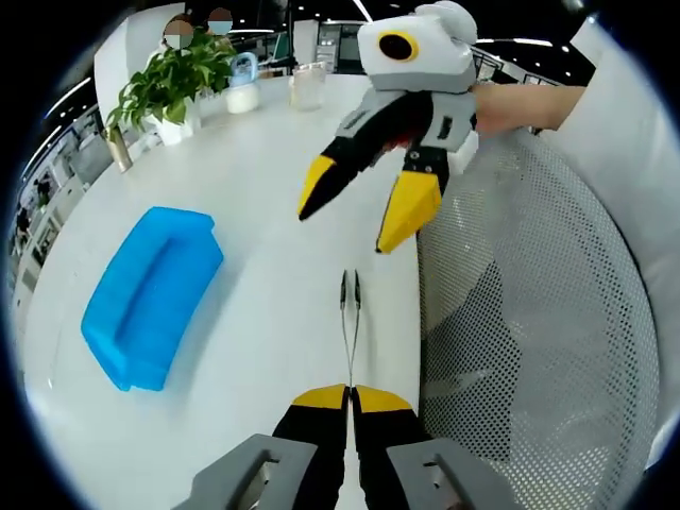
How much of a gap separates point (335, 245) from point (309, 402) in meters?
0.165

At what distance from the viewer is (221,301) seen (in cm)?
18.2

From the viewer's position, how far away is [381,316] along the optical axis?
18.9 cm

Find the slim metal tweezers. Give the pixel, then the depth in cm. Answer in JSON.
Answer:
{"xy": [358, 292], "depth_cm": 19.7}

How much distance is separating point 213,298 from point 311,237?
4.66 inches

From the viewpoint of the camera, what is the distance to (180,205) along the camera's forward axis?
25.0 cm

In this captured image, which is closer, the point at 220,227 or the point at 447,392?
the point at 447,392

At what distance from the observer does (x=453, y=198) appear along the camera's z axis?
242 mm

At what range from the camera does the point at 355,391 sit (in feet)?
0.331

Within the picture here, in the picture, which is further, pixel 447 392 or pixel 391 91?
pixel 447 392

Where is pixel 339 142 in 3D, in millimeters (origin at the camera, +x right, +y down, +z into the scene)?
(-10, -96, 140)

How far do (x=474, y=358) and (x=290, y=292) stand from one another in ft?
0.579

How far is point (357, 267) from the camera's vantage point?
21.3cm

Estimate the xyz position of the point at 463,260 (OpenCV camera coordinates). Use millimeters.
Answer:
(119, -17, 221)

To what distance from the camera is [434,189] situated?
0.343ft

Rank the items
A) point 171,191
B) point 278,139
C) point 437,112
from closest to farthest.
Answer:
1. point 437,112
2. point 171,191
3. point 278,139

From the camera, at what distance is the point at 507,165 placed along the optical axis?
0.177m

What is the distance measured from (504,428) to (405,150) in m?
0.431
